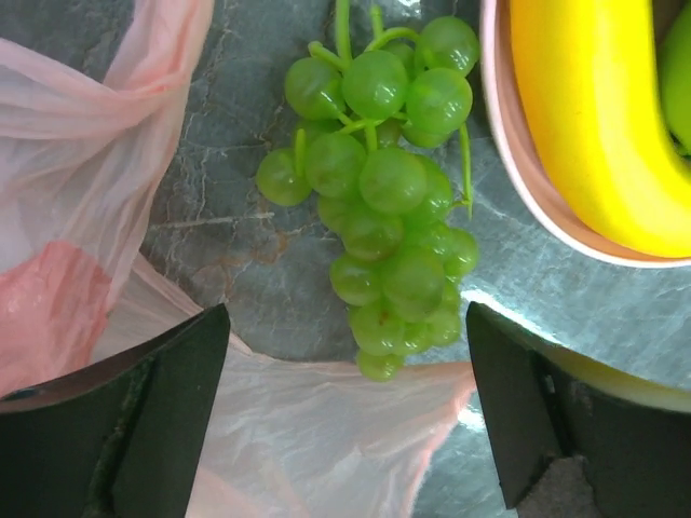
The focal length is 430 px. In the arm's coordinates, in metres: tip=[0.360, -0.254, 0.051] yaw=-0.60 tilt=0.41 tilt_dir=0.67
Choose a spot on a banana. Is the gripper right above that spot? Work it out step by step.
Banana: pixel (584, 53)
Spot straight below the gripper: (346, 312)
Error right in the picture ≈ 0.064 m
Error up in the picture ≈ 0.083 m
Picture right, in the arm's axes = (cos(yaw), sin(yaw)) = (cos(-0.60), sin(-0.60)) = (0.825, -0.565)
Picture up, in the arm's axes = (-sin(yaw), cos(yaw)) = (0.565, 0.825)
Move = error right * picture right + error up * picture up = 0.064 * (0.825, -0.565) + 0.083 * (0.565, 0.825) = (0.100, 0.032) m
Goal = tip + move = (0.360, -0.254) + (0.100, 0.032) = (0.460, -0.222) m
Length of the move = sqrt(0.100^2 + 0.032^2) = 0.105 m
Lined up (within 0.02 m)? 0.105 >= 0.02, so no
